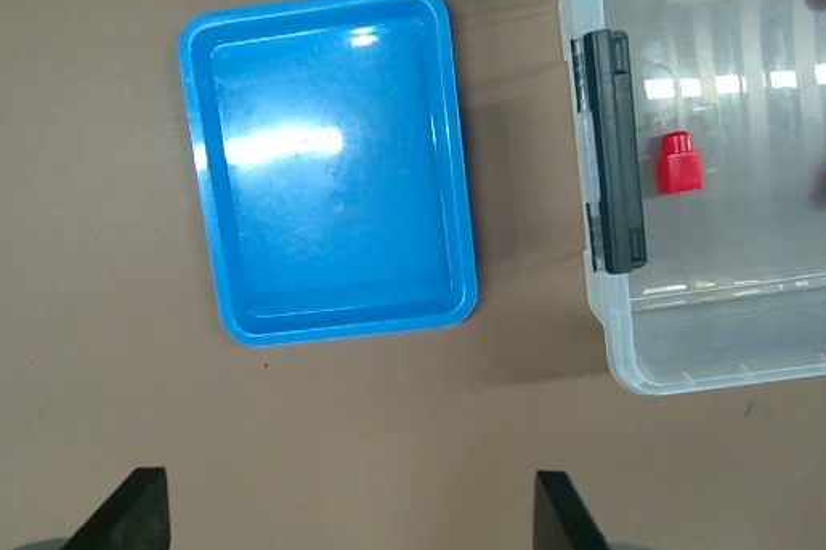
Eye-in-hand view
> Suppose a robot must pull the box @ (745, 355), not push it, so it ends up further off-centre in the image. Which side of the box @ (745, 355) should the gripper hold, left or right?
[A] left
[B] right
[B] right
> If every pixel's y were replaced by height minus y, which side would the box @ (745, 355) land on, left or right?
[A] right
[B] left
[A] right
